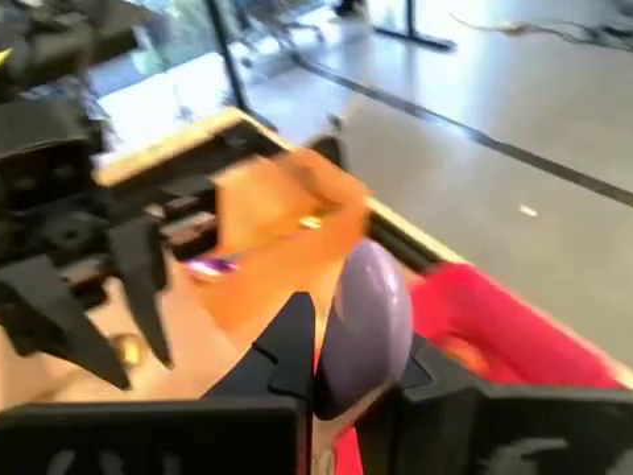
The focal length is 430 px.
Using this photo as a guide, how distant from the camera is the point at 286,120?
252.1cm

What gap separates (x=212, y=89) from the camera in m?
3.022

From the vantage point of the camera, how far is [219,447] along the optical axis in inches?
1.38

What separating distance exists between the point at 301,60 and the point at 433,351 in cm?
335.5

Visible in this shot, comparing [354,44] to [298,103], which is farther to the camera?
[354,44]

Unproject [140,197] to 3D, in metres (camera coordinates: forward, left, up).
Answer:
(0.555, 0.235, 0.054)

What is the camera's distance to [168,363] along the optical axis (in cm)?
19.8

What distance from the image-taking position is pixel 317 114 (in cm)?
252.6

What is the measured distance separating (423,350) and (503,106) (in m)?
2.456

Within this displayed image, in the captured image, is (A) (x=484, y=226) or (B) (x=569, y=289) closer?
(B) (x=569, y=289)

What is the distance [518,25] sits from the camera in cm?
292.7

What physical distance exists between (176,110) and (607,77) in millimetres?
2507

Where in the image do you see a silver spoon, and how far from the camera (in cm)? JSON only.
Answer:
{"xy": [371, 317], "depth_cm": 6.3}

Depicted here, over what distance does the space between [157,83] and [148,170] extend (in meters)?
3.032

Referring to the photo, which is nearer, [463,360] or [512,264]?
[463,360]

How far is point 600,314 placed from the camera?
4.272ft

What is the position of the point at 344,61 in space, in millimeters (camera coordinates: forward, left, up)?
(3018, -192, 1231)

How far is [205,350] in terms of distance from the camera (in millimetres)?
379
